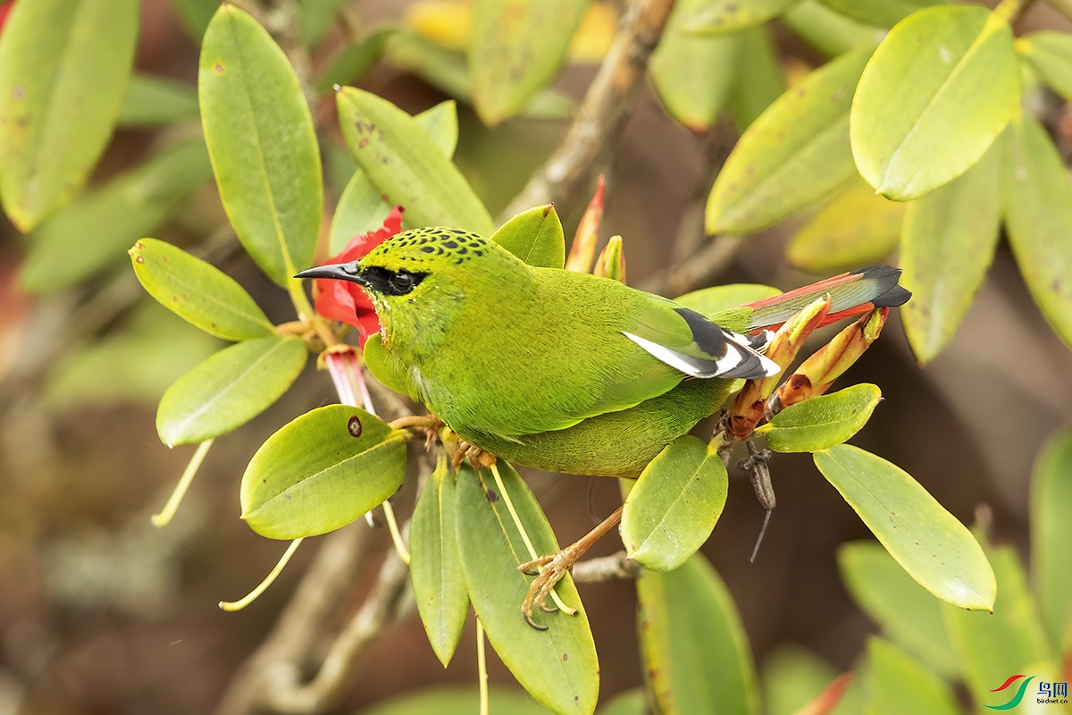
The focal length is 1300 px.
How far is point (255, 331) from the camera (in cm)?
26.5
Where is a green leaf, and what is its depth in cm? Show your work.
Location: (259, 144)
Edge pixels: (227, 4), (291, 274)
Size in the image = √((291 − 227)² + (274 − 4)²) = 277 px
Real size ≈ 5.7 cm
Depth = focal length × real size ÷ size in the image = 1300 × 5.7 ÷ 277 = 26.8 cm
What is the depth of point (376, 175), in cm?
27.0
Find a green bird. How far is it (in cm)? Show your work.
Location: (564, 348)
Edge pixels: (298, 274), (899, 305)
Size in the image = √((899 − 298)² + (305 − 274)²) = 602 px
Real size ≈ 11.0 cm
Depth = focal length × real size ÷ size in the image = 1300 × 11.0 ÷ 602 = 23.8 cm
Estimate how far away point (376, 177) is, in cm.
27.0
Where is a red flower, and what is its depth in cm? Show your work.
Location: (352, 293)
Edge pixels: (339, 321), (396, 206)
Size in the image = √((396 − 339)² + (321 − 206)²) = 128 px
Real size ≈ 2.5 cm
Depth = focal length × real size ÷ size in the image = 1300 × 2.5 ÷ 128 = 25.4 cm
